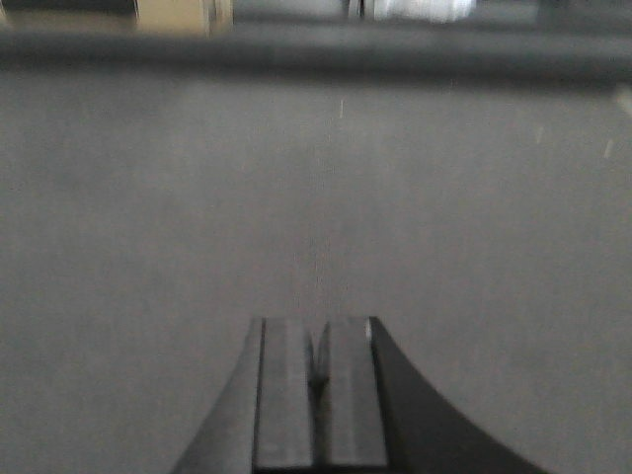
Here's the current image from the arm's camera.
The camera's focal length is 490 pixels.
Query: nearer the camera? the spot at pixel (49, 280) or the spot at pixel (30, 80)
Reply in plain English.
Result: The spot at pixel (49, 280) is in front.
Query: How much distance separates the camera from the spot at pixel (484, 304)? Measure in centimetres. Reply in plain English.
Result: Maybe 47.9 centimeters.
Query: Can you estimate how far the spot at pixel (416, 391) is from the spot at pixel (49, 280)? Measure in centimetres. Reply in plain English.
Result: Approximately 50.1 centimeters.
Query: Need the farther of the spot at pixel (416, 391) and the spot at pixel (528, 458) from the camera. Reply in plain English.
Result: My answer is the spot at pixel (528, 458).
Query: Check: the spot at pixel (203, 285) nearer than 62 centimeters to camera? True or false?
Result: True
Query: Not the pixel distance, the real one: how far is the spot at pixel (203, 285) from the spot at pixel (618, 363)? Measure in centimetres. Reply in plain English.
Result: approx 38.6 centimeters
